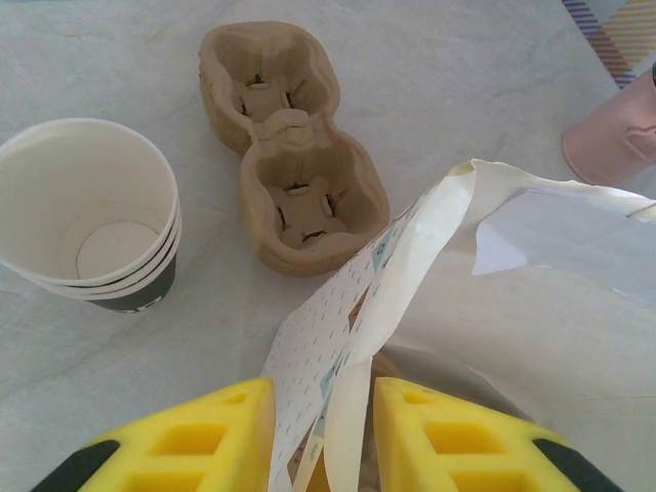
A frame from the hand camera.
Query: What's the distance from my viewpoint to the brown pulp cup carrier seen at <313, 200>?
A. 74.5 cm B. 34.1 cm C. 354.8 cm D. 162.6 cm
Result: B.
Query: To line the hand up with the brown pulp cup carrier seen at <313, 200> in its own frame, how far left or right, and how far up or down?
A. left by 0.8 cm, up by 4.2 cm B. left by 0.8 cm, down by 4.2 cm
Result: B.
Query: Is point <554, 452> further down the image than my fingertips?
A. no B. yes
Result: B.
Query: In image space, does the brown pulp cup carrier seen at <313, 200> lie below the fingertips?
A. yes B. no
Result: B.
